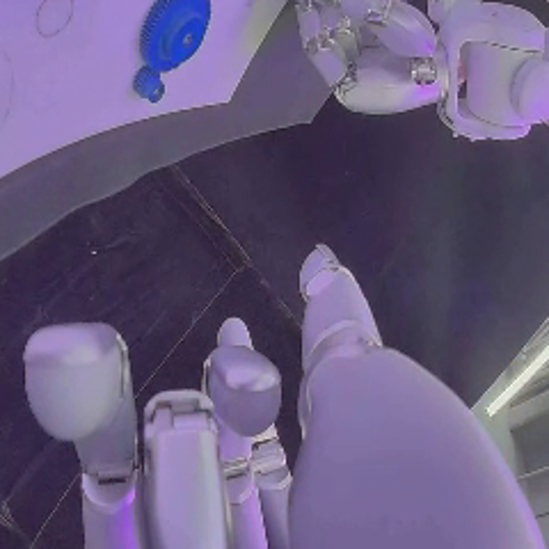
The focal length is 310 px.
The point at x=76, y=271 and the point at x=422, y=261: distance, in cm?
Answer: 93.0 cm
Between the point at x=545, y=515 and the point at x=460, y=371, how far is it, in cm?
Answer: 180.7 cm
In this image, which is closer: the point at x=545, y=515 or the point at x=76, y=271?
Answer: the point at x=76, y=271
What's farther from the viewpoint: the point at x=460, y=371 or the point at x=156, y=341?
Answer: the point at x=460, y=371
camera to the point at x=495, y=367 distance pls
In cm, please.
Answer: 94.1 cm
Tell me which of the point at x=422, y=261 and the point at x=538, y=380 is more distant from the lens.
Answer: the point at x=538, y=380
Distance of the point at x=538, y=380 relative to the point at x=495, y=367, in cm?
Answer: 191.1 cm
